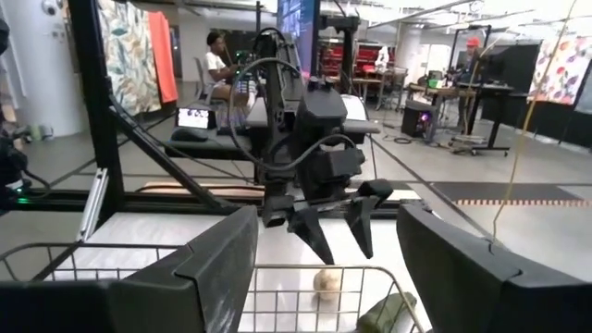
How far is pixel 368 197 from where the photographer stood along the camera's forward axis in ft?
1.376

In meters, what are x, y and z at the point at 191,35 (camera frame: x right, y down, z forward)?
(-1.673, -2.053, 4.654)

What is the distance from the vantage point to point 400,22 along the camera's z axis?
484.0 cm

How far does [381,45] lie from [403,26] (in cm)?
45.7

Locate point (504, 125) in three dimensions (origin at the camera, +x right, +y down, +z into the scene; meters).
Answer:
(3.216, -0.669, 4.697)

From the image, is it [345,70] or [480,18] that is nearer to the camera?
[345,70]

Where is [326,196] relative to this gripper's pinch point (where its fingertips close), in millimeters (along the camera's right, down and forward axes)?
(25, 20, 296)

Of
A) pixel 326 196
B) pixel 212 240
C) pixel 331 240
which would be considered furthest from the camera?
pixel 331 240

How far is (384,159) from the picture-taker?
3836 millimetres

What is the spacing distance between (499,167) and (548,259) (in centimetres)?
211.7

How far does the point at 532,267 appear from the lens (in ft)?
0.206

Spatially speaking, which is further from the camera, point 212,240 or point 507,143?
point 507,143

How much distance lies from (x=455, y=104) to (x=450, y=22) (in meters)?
1.291

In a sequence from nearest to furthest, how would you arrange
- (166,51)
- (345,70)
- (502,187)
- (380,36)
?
(345,70)
(502,187)
(166,51)
(380,36)

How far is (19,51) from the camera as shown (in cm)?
339.5

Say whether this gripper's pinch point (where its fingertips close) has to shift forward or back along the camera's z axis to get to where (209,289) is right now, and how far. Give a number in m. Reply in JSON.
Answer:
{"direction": "back", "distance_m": 0.044}

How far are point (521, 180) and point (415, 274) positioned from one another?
4155mm

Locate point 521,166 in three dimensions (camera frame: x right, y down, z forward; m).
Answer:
(2.896, -0.013, 3.909)

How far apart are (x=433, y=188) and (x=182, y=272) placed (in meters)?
3.308

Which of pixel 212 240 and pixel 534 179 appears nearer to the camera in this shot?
pixel 212 240

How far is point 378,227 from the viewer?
689mm

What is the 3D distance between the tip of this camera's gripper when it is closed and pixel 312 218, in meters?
0.273

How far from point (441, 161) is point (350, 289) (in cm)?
390.0

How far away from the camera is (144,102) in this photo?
164.59 inches

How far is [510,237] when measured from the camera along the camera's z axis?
2.255m

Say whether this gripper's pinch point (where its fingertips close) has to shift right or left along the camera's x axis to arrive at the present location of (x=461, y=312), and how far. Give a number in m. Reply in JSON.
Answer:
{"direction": "right", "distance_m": 0.028}

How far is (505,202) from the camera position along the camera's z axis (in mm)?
2619
